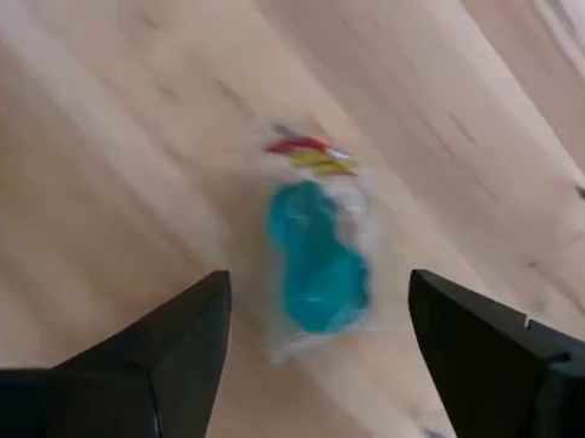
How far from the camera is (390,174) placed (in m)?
0.12

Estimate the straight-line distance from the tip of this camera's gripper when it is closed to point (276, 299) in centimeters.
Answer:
1.8

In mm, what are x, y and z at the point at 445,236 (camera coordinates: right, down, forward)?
(46, 5, 119)

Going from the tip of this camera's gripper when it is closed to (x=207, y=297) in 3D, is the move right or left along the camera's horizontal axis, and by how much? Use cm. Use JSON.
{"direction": "left", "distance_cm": 2.8}

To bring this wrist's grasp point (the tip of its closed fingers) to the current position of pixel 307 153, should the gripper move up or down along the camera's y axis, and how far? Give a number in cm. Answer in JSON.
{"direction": "up", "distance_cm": 3.7}

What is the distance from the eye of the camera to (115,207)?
112mm

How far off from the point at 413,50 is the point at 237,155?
2.27 inches

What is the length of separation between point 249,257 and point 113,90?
6.0 cm

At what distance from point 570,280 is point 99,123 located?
148 mm

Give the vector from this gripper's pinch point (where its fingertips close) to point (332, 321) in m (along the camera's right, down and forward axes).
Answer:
(0.002, 0.011, 0.002)

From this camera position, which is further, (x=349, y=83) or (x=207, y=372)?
(x=349, y=83)

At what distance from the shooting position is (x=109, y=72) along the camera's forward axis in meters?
0.11

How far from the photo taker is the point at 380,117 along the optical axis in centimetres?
11.3

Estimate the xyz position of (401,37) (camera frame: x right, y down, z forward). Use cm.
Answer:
(3.0, -5.1, 11.0)

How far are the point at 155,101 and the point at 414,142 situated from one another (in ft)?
0.24

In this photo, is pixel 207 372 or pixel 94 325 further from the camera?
pixel 94 325

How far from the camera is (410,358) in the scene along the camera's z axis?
123 mm

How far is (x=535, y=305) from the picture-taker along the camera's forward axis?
123 mm

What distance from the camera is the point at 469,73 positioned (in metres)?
0.11

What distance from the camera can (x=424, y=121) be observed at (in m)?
0.11

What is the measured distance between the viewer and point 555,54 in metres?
0.11

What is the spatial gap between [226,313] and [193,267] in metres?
0.02

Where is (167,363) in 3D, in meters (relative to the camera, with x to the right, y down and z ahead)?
(-0.020, 0.024, 0.064)

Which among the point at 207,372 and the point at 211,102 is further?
the point at 211,102
